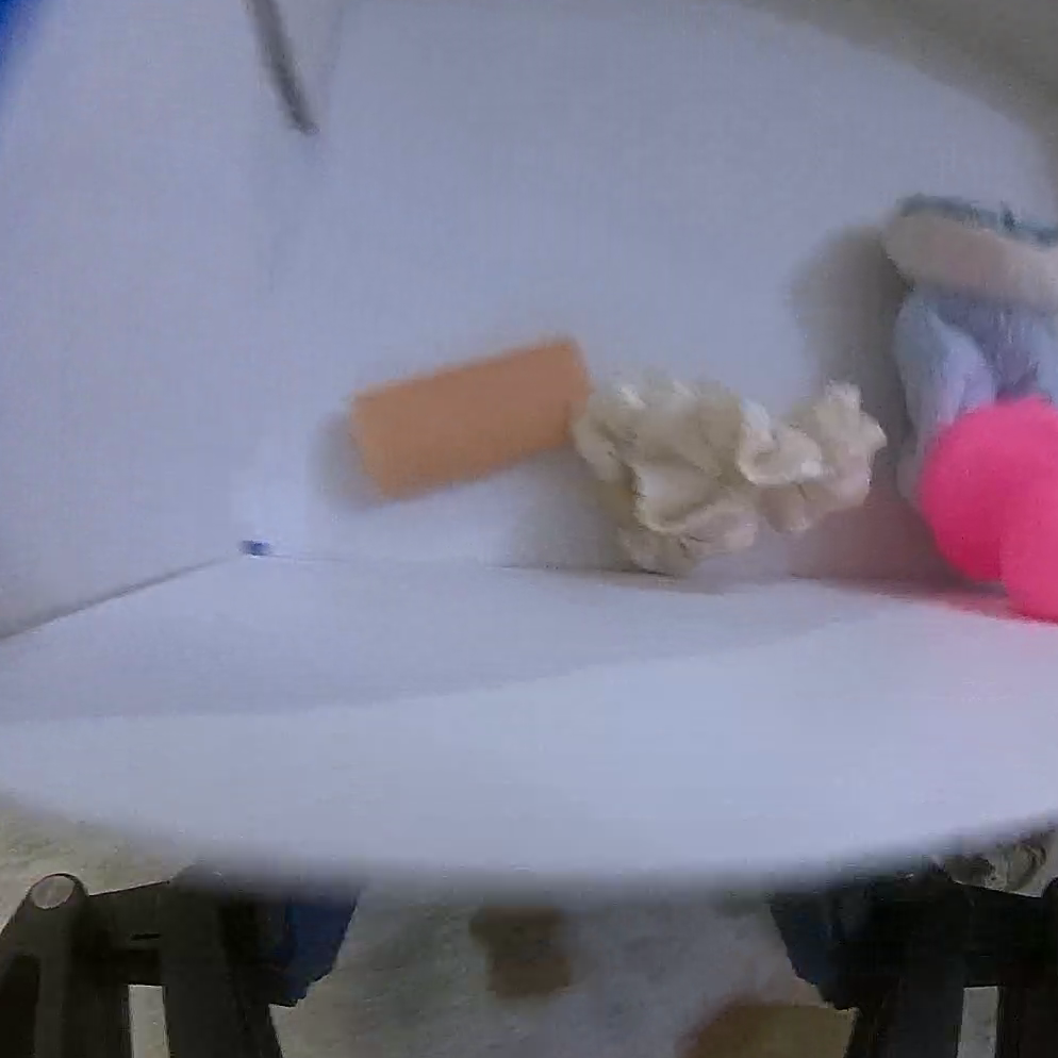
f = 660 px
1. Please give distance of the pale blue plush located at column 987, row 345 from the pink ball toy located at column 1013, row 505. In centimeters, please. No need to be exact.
5
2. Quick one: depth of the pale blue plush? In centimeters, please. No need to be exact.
13
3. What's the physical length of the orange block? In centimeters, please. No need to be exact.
5
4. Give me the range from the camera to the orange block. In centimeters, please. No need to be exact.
13
